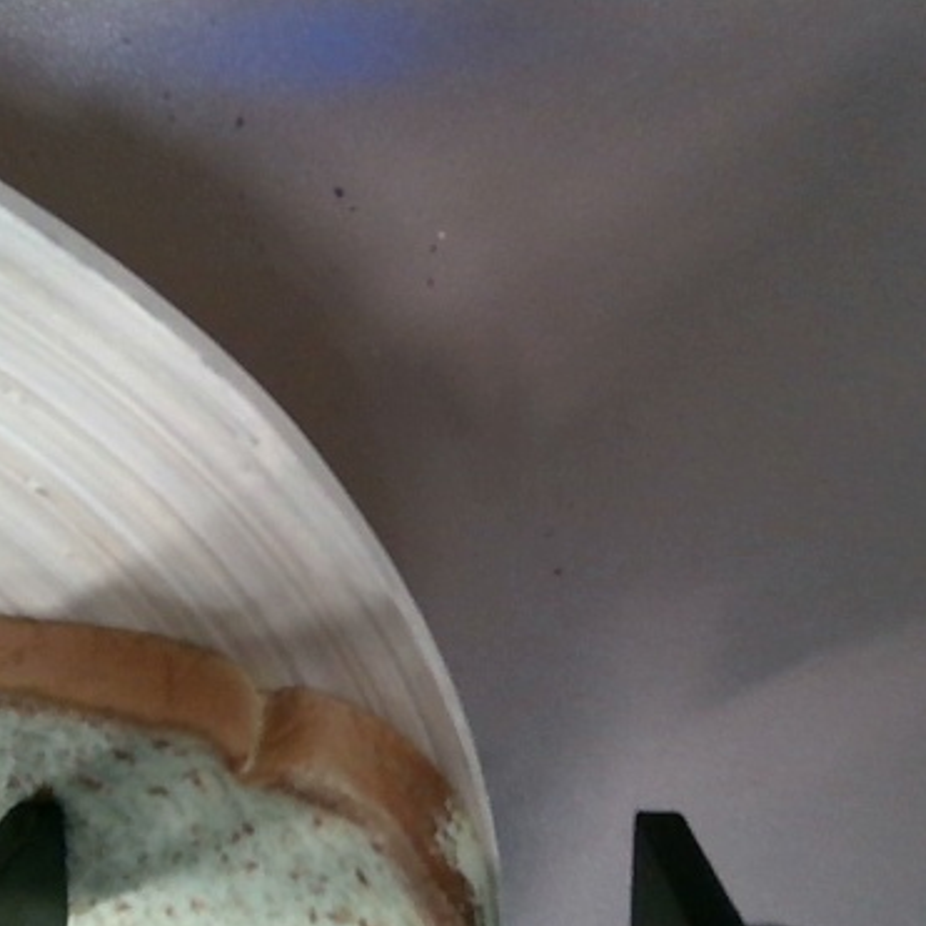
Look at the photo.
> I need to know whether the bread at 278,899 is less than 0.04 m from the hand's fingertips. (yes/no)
Yes.
